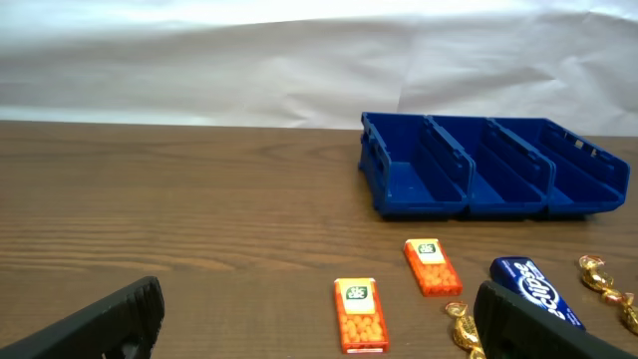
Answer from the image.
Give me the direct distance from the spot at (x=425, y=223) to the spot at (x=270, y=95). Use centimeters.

approx. 34.2 cm

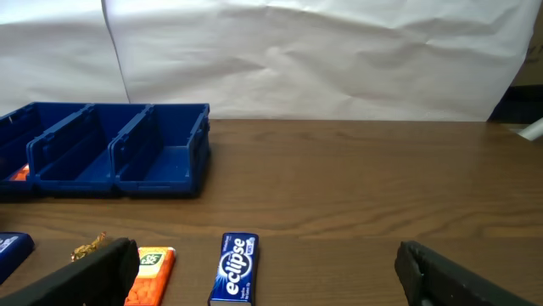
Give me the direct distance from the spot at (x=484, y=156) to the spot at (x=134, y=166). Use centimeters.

approx. 57.7 cm

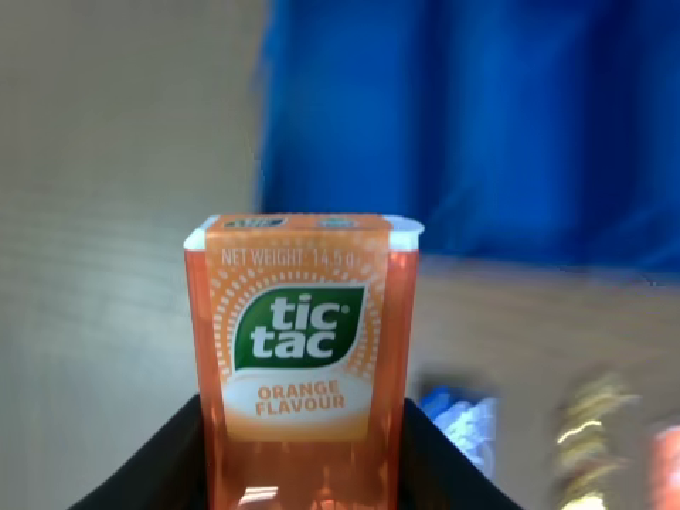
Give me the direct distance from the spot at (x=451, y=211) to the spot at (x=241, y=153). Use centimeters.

approx. 12.5 cm

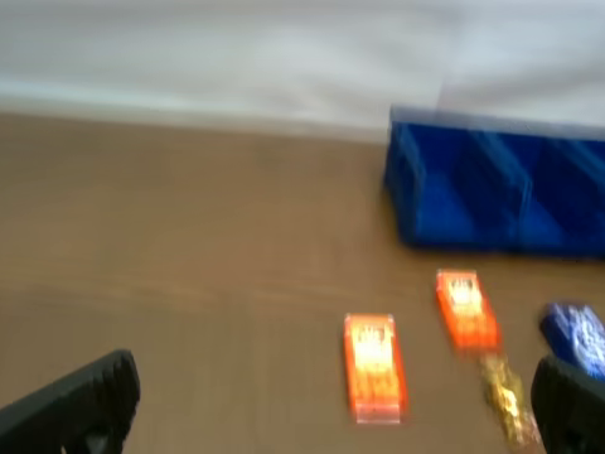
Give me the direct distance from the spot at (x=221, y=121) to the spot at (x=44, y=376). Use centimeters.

approx. 38.4 cm

